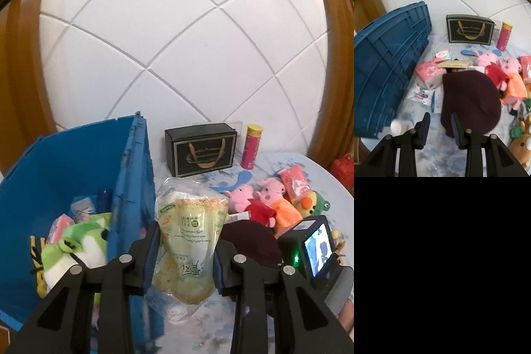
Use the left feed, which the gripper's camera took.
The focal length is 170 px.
Quick one: depth of the grain pouch @ (191, 242) (mm)?
91 millimeters from the camera.
Can you tell how much farther the camera is from the point at (103, 156) than from the point at (305, 189) (mm)?
Around 114 millimeters deeper.
Estimate the camera's range to the point at (264, 239). [mm]
Roughly 349 millimeters.
Let me know the depth of the point at (311, 145). [mm]
875 millimeters or so.
Measure the straight-line distance from the grain pouch @ (191, 242) to the point at (311, 145). [mm]
Estimated: 1243 millimeters.
